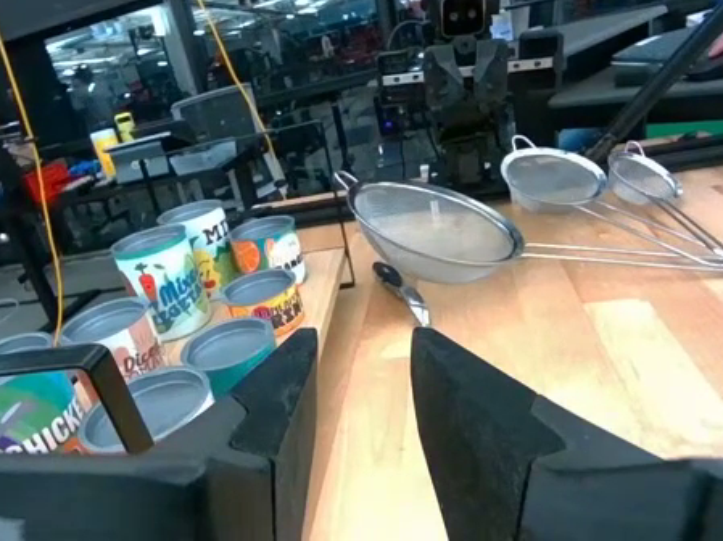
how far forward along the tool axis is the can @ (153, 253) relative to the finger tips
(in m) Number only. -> 0.298
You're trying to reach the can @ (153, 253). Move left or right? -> left
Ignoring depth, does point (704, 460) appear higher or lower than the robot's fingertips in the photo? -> lower
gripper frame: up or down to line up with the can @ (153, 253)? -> down
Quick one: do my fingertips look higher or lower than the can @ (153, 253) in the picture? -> lower
